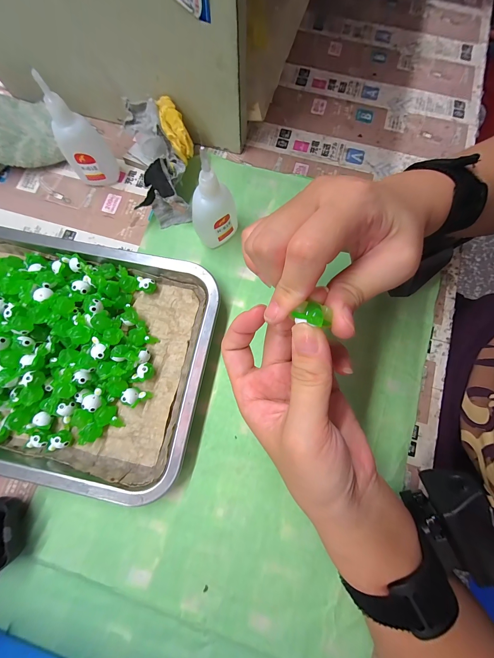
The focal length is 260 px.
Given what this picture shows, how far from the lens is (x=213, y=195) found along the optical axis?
212 millimetres

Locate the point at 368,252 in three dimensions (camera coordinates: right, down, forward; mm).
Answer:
(66, -41, 139)

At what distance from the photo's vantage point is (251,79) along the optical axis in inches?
11.37

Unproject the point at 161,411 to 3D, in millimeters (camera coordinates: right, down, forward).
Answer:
(-77, 74, 233)

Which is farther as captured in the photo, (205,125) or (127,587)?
(205,125)

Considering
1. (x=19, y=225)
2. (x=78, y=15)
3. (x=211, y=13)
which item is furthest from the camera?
(x=19, y=225)

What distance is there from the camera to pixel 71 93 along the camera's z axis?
11.12 inches

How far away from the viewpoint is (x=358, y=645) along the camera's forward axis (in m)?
0.20

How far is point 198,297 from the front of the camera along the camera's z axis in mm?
256

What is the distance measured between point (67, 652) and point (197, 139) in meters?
0.48

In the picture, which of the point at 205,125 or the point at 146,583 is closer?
the point at 146,583

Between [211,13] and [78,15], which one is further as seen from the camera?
[78,15]

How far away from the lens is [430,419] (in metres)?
0.23

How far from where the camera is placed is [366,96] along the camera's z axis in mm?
306

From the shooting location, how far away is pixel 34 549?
0.697 feet

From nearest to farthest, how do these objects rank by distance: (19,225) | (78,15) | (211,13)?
1. (211,13)
2. (78,15)
3. (19,225)

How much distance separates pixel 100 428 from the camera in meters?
0.22

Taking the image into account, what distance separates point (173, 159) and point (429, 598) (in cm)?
38.7

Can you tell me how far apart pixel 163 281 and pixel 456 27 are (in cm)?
46.8

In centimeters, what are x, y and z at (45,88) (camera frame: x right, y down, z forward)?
(-16.2, -19.4, 20.9)

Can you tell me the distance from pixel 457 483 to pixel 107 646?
0.942 feet

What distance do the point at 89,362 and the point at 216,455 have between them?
135 millimetres

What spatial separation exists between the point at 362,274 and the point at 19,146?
0.37m
